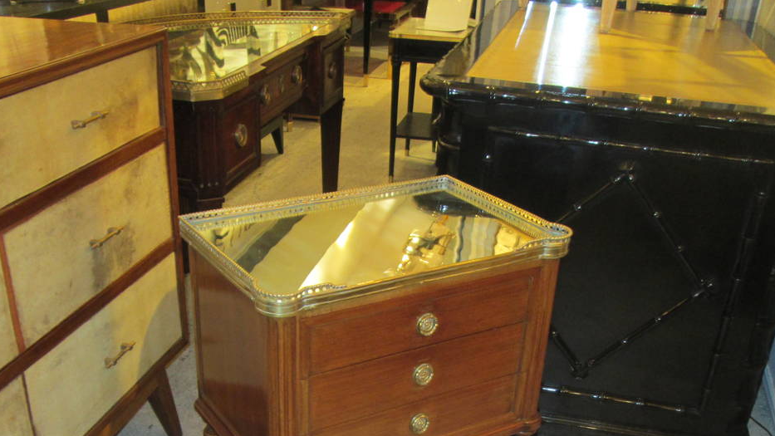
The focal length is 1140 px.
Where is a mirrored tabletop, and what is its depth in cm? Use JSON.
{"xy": [362, 239], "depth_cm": 178.0}
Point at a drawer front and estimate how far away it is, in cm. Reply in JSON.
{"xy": [404, 317], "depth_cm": 166.4}
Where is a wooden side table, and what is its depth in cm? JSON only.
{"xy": [367, 347], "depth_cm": 165.0}
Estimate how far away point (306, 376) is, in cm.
161.5
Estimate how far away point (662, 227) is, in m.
2.19
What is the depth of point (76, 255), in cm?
187.6
